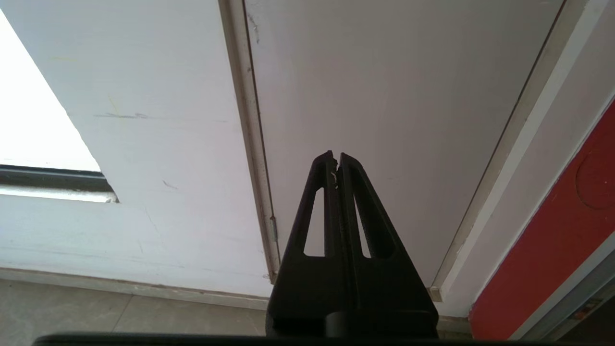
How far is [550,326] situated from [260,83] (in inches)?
31.60

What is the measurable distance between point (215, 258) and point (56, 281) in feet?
2.525

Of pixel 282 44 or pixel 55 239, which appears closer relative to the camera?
pixel 282 44

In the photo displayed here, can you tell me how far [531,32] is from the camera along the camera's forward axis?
0.511 meters

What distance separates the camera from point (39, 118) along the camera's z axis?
2.663 feet

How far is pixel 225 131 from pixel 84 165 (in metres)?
0.527

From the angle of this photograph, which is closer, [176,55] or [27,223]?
[176,55]

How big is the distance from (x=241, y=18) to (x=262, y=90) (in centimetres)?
13.7

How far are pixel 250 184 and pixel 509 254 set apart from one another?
0.681 metres

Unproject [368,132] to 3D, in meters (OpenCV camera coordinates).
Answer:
(0.131, -0.092, 0.672)

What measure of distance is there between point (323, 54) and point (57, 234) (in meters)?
1.076

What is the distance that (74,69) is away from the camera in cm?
62.0

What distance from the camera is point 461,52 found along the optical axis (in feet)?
1.786

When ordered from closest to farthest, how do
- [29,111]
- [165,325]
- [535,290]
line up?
[535,290] < [29,111] < [165,325]

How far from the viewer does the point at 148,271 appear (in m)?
1.122

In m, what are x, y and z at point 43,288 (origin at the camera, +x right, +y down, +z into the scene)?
(-1.067, 0.457, 1.254)

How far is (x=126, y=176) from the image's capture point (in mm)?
805

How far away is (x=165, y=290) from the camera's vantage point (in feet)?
3.859

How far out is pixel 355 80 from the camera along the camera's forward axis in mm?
601

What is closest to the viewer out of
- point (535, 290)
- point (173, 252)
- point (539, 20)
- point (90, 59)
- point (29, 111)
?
point (539, 20)

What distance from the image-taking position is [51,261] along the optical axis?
1.184 m

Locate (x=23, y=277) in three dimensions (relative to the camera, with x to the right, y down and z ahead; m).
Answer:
(-1.163, 0.418, 1.271)

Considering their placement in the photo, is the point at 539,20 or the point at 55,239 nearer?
the point at 539,20
